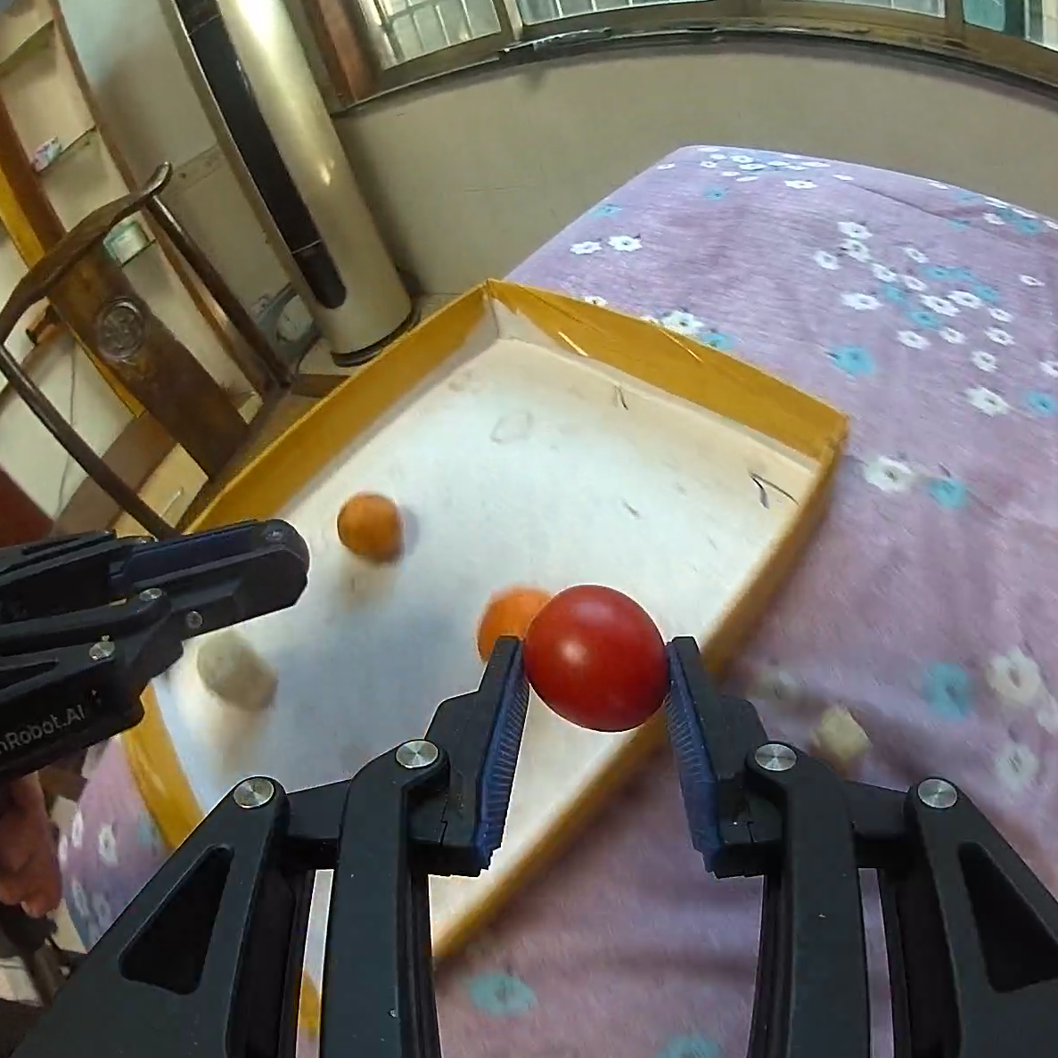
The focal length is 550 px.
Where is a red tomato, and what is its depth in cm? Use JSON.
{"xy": [595, 661], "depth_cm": 10.4}
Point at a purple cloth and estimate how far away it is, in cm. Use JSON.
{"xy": [1041, 488], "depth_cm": 20.1}
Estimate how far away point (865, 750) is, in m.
0.162
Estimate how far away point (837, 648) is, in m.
0.188
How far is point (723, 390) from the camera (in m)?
0.247
